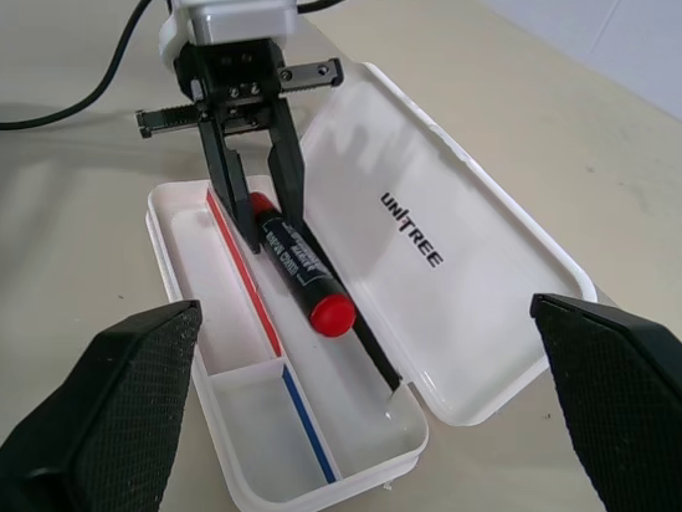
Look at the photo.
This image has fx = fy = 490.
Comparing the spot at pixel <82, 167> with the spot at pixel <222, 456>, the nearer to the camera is the spot at pixel <222, 456>.
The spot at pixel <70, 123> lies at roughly 13.0 in from the camera.
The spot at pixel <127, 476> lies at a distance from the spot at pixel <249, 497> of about 4.7 in.
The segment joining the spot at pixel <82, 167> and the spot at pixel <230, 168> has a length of 5.0 in.
